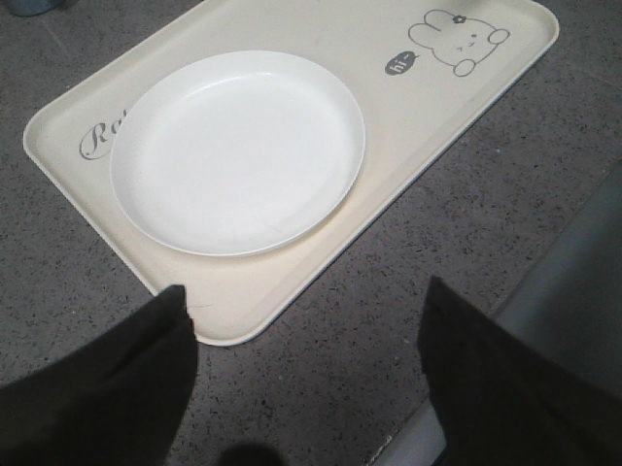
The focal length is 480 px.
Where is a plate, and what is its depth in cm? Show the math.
Position in the image: (238, 152)
Edge pixels: (111, 153), (363, 153)
Span in the image = 363 - 111 = 252 px
True span: about 18.7 cm
Distance = focal length * true span / span in the image = 480 * 18.7 / 252 = 35.6 cm
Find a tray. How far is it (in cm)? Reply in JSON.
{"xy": [424, 65], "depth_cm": 39.2}
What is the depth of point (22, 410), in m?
0.064
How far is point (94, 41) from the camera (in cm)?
45.4
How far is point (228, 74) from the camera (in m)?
0.399
